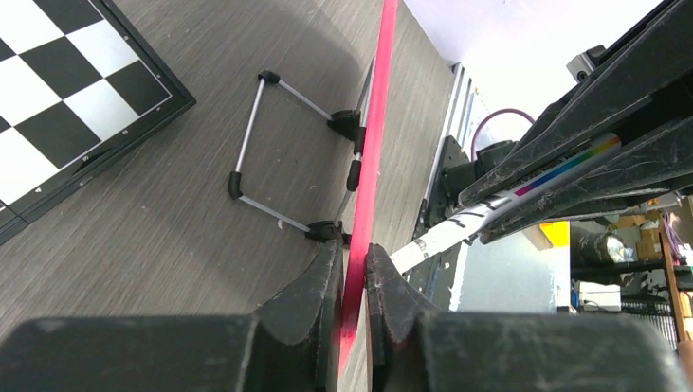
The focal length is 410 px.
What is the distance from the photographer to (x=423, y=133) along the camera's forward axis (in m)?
0.67

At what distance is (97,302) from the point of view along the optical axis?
0.29 m

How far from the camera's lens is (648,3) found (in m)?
0.64

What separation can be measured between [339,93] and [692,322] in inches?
115.93

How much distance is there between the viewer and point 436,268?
1.952 feet

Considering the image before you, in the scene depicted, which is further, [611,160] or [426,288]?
[426,288]

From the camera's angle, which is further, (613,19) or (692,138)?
(613,19)

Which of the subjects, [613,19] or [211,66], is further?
[613,19]

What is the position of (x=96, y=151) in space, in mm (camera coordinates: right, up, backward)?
(-176, 31, -292)

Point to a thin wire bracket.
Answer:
[249, 132]

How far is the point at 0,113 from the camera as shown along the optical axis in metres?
0.26

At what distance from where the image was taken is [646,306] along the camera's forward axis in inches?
130.13

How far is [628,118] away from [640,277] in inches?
157.54

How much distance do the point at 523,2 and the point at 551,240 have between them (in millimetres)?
552

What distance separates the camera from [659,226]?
2733 millimetres

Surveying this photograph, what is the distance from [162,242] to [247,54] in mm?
221

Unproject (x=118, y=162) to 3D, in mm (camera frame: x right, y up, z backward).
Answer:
(-175, 26, -320)

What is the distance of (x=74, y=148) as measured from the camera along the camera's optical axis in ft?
0.93
